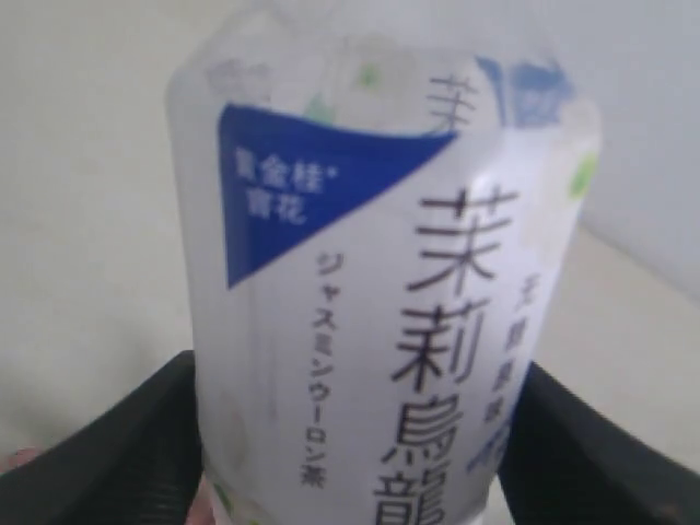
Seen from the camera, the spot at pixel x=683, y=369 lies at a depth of 46.3 centimetres.
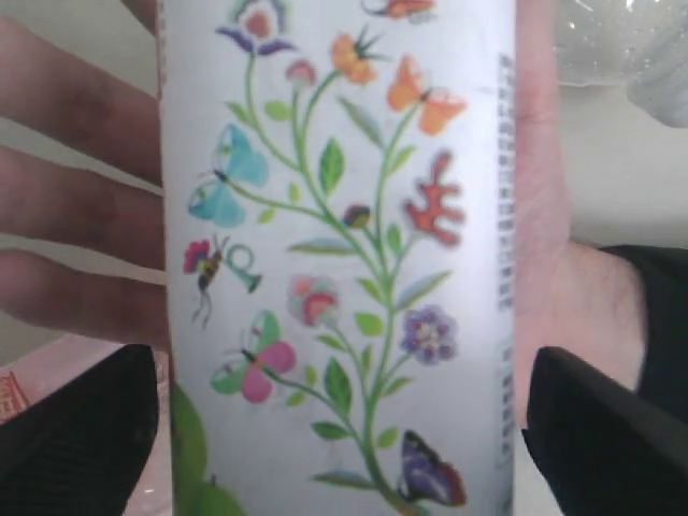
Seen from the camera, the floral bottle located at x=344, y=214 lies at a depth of 7.3 centimetres.
